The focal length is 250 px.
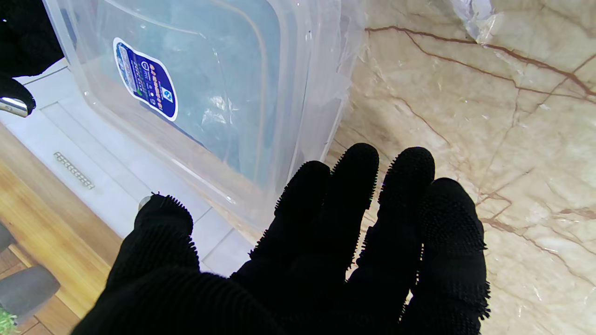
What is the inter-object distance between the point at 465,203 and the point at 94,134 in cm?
49.9

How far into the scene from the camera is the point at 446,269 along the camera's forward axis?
3.42 inches

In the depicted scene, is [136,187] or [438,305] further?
[136,187]

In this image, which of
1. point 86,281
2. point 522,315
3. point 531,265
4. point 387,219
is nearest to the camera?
point 387,219

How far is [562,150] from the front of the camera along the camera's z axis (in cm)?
12.3

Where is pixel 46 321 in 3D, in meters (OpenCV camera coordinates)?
(-0.270, 0.160, 0.274)

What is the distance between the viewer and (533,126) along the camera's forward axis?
0.408 feet

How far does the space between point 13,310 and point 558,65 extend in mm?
486

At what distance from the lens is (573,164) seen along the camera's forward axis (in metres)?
0.123

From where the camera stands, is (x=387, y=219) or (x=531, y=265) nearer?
(x=387, y=219)

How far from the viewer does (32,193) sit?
0.341 metres

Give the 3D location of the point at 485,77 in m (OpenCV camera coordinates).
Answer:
(0.096, -0.049, 0.124)

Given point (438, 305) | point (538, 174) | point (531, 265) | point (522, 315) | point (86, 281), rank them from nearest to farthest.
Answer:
point (438, 305) < point (538, 174) < point (531, 265) < point (522, 315) < point (86, 281)

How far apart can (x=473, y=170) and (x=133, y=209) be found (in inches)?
16.43

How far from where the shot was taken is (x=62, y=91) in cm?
41.6

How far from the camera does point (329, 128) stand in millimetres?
190

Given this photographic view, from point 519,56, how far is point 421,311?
11.9 cm

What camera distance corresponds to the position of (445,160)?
159mm

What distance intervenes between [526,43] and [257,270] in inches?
5.95

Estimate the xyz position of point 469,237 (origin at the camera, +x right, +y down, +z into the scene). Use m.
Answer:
(0.061, 0.021, 0.087)

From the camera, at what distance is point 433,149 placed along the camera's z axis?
159 mm

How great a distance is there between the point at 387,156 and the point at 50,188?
0.443 metres

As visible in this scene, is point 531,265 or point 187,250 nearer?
point 187,250
